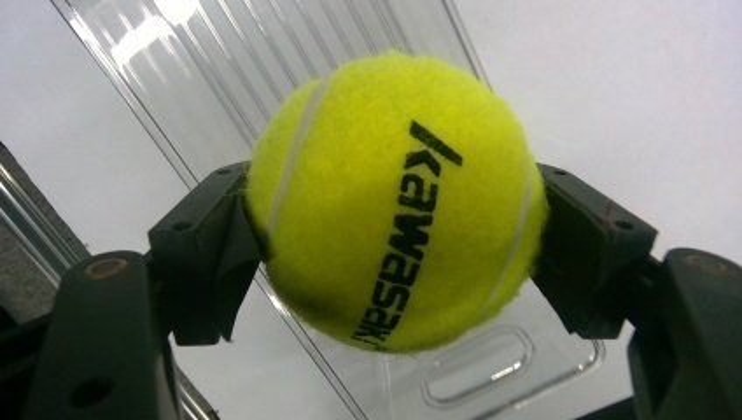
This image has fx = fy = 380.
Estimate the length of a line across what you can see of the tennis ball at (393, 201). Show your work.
Actual size ≈ 6.5 cm
Edge pixels: (338, 69), (451, 339)
Apparent size = √((451 − 338)² + (339 − 69)²) = 293 px
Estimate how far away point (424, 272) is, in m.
0.077
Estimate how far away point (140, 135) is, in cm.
18.5
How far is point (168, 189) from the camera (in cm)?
19.3
